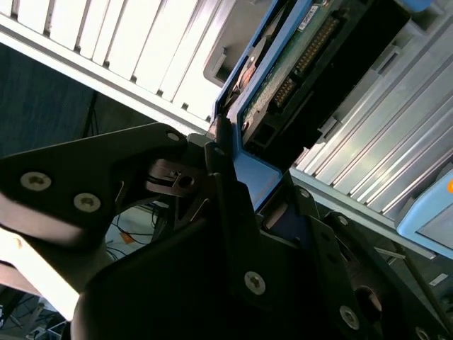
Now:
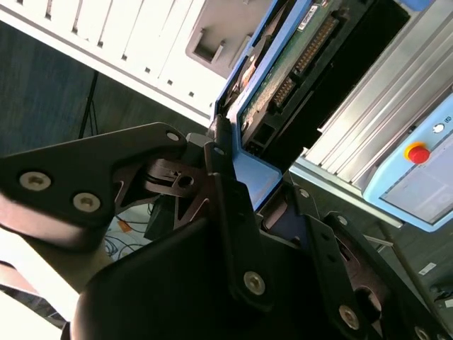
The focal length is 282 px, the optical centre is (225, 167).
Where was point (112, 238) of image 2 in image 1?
[114, 250]
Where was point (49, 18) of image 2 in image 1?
[47, 36]
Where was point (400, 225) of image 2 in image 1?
[432, 256]
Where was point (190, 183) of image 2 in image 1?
moved
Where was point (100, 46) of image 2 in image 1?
[106, 66]
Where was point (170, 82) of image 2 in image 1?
[185, 106]
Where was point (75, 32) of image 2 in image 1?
[77, 51]
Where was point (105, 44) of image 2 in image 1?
[111, 64]
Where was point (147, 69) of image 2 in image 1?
[159, 92]
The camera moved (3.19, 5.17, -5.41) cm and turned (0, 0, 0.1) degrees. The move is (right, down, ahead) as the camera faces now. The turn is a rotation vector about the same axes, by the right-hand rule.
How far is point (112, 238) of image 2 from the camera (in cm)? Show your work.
Same point in image 1: (114, 250)
Lens distortion: small
Corrected for the turn = (114, 250) rotated by (0, 0, -0.1) degrees = (114, 250)
Shift in y = 250 - 238 = 12 px
Pixels from centre = 250 - 167 = 83 px
Depth = (focal length × move down - pixels from centre × move ahead) / shift = (282 × 5.17 - 83 × (-5.41)) / 12 = (1457.94 - (-449.03)) / 12 = 1906.97 / 12 = 158.9 cm
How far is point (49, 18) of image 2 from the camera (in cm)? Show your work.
Same point in image 1: (47, 36)
Lens distortion: small
Corrected for the turn = (47, 36) rotated by (0, 0, -0.1) degrees = (47, 36)
Shift in y = 36 - 18 = 18 px
Pixels from centre = 36 - 167 = -131 px
Depth = (focal length × move down - pixels from centre × move ahead) / shift = (282 × 5.17 - (-131) × (-5.41)) / 18 = (1457.94 - 708.71) / 18 = 749.23 / 18 = 41.6 cm
